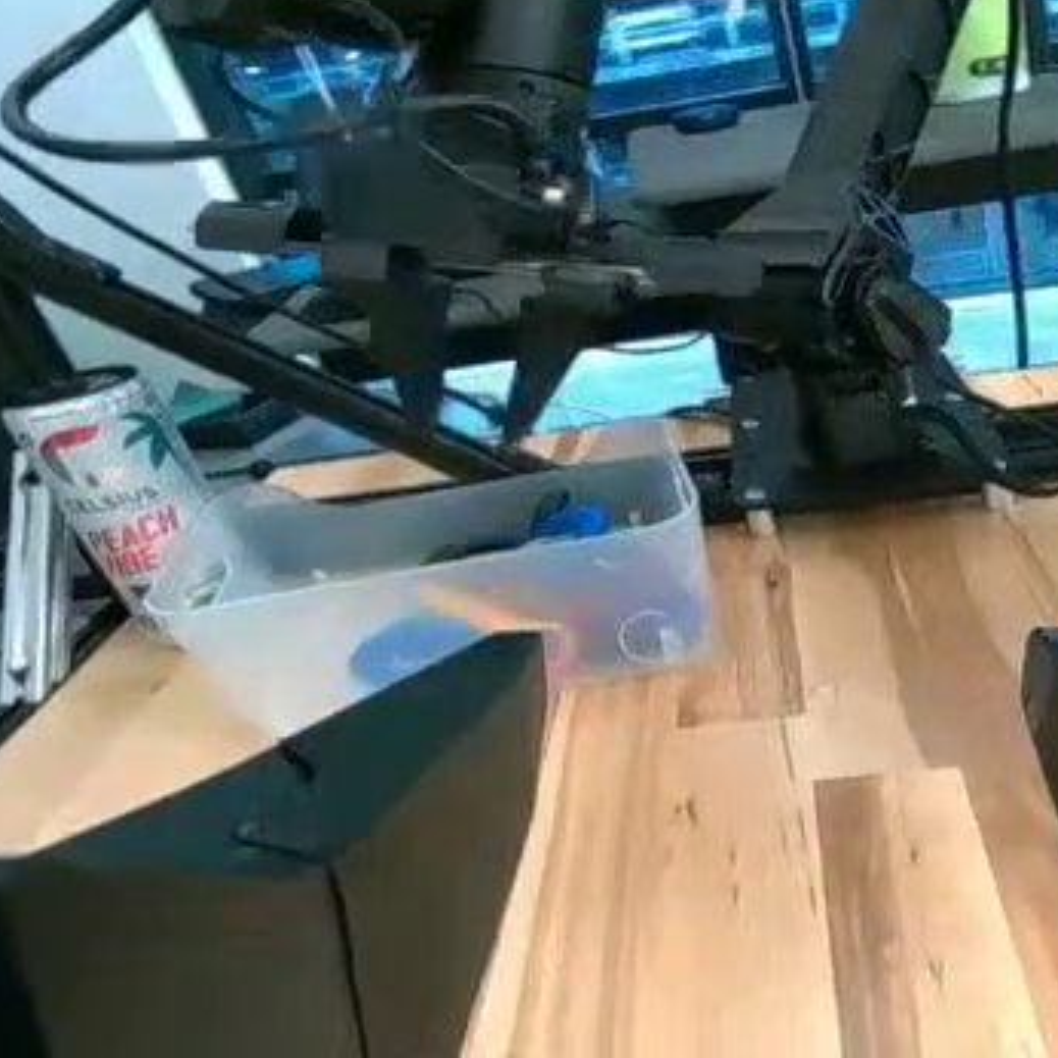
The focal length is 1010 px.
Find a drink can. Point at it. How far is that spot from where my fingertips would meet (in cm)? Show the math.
Where the fingertips would meet: at (780, 682), depth: about 10.9 cm
Drink can: at (90, 426), depth: about 46.8 cm
Forward = object depth - fingertip depth = 46.8 - 10.9 = 35.9 cm
Right of the fingertips: about -28.7 cm
Down from the fingertips: about -5.8 cm
Straight-line distance = sqrt(forward^2 + right^2 + down^2) = sqrt(35.9^2 + (-28.7)^2 + (-5.8)^2) = 46.3 cm
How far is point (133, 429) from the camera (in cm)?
47.5
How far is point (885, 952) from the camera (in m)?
0.285
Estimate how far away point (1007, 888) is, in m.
0.297
